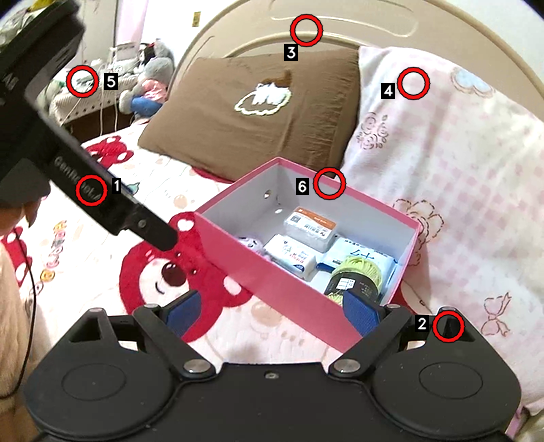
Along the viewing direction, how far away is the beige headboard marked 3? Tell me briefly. 45.5cm, roughly.
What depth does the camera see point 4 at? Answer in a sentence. It's 29.6cm away.
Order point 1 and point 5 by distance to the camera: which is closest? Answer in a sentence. Point 1 is closest.
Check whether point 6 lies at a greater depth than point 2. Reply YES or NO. YES
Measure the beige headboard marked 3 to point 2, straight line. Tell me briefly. Looks like 64.7cm.
